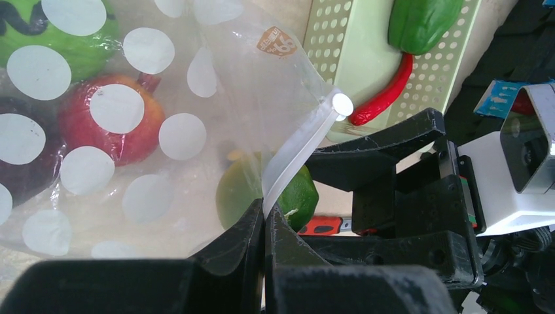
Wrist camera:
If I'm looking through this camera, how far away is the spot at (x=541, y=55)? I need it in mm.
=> 449 mm
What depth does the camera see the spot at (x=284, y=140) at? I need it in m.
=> 0.155 m
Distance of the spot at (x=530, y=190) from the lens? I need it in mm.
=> 137 mm
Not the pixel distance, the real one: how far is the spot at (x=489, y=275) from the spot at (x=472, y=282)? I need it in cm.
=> 8.0 cm
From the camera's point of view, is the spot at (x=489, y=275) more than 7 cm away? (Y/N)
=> Y
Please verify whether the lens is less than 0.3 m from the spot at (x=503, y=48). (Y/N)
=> N
